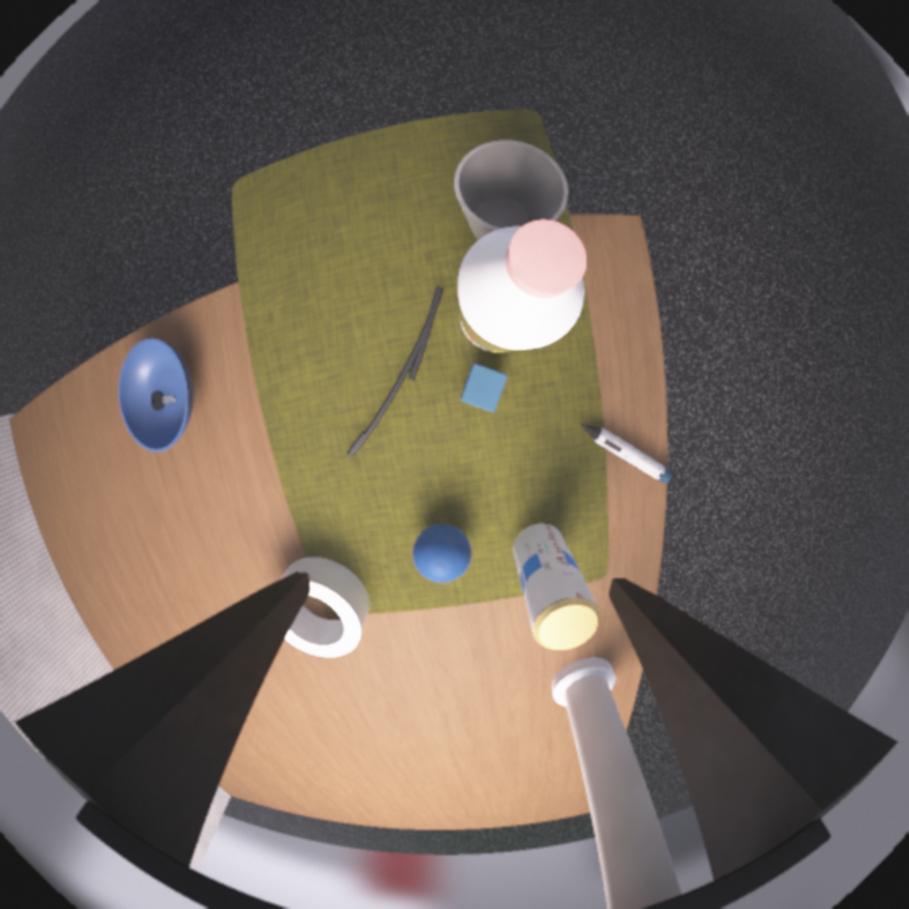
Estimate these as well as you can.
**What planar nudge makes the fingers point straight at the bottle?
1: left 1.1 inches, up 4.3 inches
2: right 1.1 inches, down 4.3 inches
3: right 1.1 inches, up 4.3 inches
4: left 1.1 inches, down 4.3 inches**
3

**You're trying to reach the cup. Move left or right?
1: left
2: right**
2

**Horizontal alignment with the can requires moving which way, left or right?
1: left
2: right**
2

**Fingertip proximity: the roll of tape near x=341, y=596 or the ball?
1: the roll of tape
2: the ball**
2

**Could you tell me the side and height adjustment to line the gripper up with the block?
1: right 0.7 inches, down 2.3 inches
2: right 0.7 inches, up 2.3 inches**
2

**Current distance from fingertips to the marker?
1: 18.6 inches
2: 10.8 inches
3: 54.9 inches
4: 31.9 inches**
2

